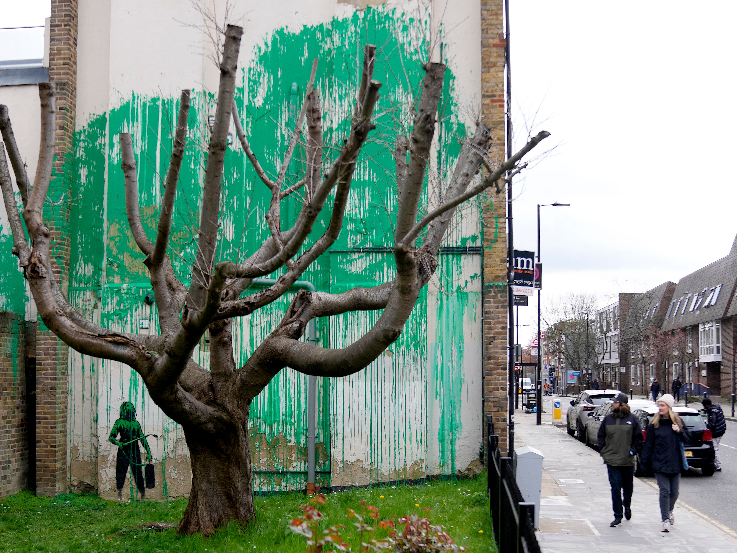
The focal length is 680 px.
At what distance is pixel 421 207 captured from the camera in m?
11.1

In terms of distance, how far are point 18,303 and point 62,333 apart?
18.9 feet

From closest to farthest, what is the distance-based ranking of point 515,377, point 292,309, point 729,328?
point 292,309 → point 515,377 → point 729,328

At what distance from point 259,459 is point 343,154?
7.29m

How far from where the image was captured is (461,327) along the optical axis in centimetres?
1127

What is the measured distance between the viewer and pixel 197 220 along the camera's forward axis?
11.3m

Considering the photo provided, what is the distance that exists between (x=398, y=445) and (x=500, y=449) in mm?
1659

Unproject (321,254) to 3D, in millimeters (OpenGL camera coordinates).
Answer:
(-620, 293, -9009)

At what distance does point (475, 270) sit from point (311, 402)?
347cm

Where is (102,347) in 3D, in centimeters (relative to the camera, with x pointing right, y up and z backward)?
(-265, -71, -681)

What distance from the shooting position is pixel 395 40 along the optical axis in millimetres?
11463

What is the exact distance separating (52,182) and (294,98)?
4.32m

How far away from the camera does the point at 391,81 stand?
1147 centimetres

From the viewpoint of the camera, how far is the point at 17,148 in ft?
27.4

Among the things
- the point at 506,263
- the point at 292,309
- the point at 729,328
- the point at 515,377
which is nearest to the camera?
the point at 292,309

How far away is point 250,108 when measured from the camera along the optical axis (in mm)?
11810

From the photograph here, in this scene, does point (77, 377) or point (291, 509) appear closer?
point (291, 509)

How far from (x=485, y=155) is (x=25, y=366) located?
347 inches

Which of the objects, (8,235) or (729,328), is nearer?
(8,235)

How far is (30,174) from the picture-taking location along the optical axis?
11.9 metres

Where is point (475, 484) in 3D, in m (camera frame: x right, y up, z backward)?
(1.67, -3.23, -10.50)

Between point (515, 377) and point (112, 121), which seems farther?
point (515, 377)

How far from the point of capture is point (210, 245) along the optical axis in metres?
6.72
